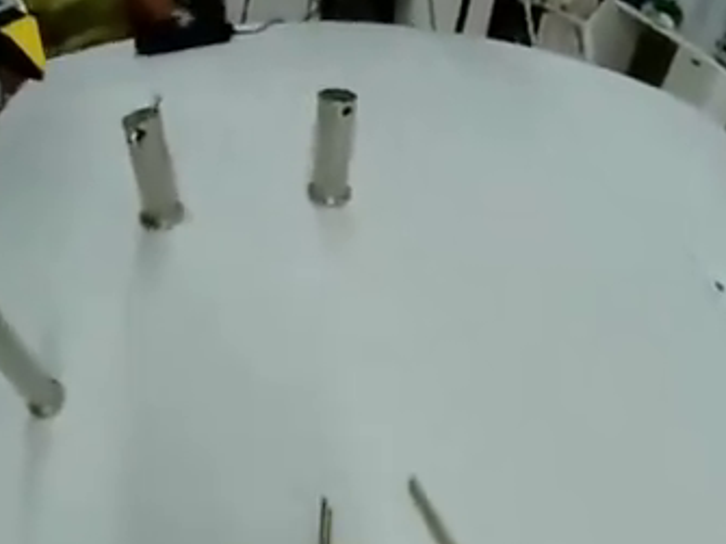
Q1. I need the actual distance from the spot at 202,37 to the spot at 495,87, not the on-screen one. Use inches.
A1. 12.3

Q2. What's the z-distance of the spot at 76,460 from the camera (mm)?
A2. 140

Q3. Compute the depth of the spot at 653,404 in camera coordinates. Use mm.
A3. 200

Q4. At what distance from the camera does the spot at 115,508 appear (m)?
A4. 0.131

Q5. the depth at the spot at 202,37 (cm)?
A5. 44.0

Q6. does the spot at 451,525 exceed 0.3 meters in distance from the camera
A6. Nope

